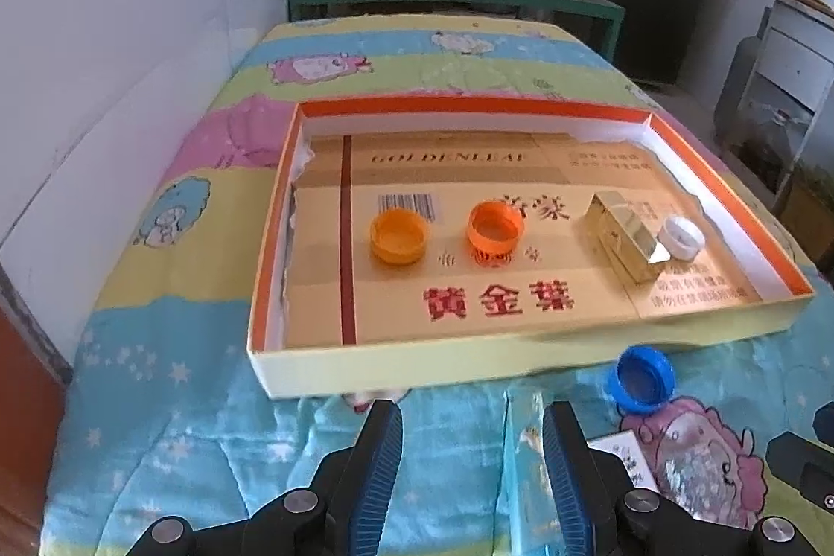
Pushing the orange cap at (494, 222) in a straight line until it touches the white cap at (680, 236): which way does the orange cap at (494, 222) travel in the camera's view, right or left? right
In the horizontal range covered by the orange cap at (494, 222) and the white cap at (680, 236), is the white cap at (680, 236) at the right or left end? right
